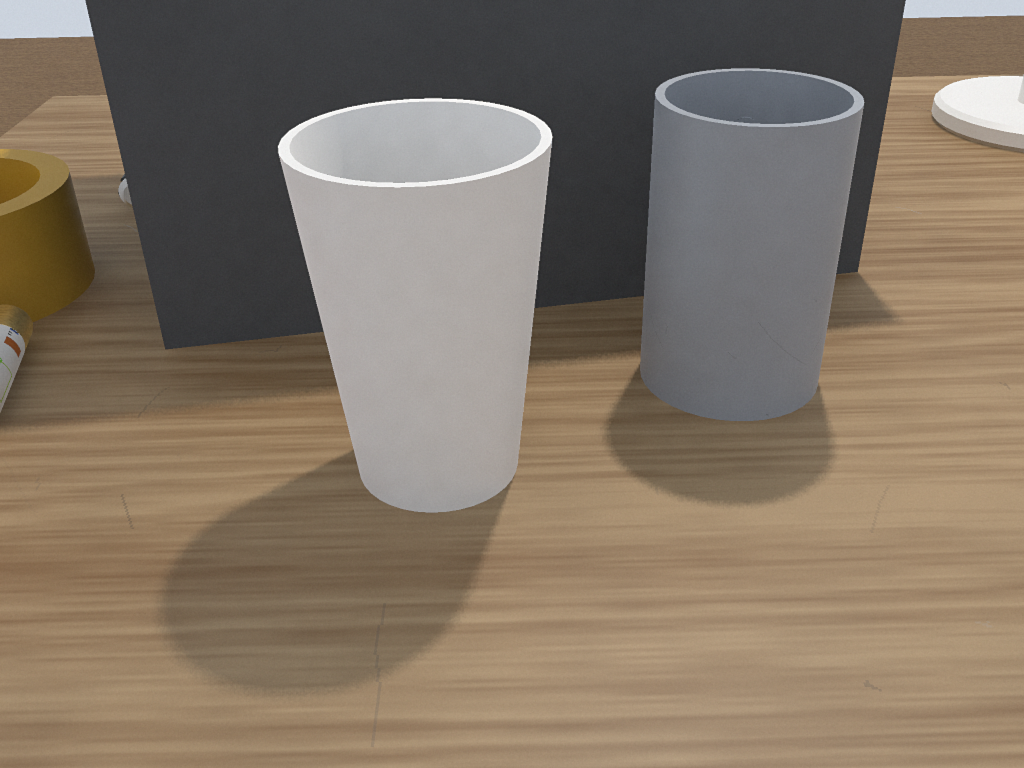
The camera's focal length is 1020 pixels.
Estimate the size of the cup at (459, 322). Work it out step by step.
True size ≈ 12.4 cm
Edge pixels: (404, 100), (501, 490)
Size in the image = √((501 - 404)² + (490 - 100)²) = 402 px
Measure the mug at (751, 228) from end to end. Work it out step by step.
True size ≈ 12.2 cm
Edge pixels: (741, 420), (761, 69)
Size in the image = √((761 - 741)² + (420 - 69)²) = 352 px
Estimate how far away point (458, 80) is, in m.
0.375
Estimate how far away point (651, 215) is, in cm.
34.7
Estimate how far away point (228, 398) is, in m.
0.375
